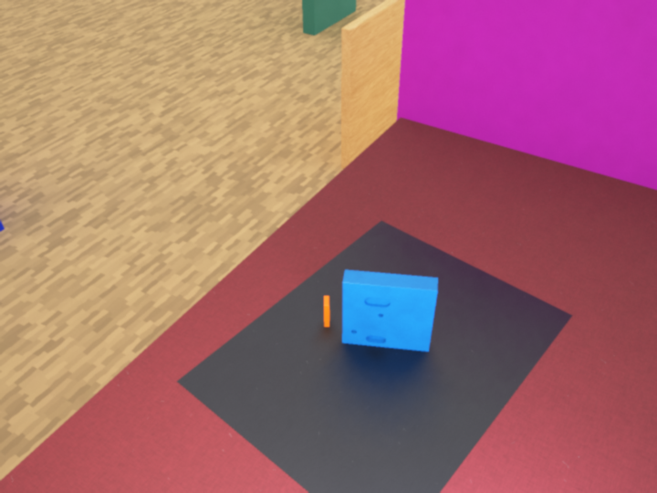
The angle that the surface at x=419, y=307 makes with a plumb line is 0°.
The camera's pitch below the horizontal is 41°.
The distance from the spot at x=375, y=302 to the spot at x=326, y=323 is 0.133 metres.
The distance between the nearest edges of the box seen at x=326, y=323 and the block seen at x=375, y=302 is 0.028 metres.
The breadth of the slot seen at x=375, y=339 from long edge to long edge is 0.018 metres.
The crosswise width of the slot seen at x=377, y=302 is 0.021 metres.
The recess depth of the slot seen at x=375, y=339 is 0.009 metres.
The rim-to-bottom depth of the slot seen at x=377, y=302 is 0.006 metres.
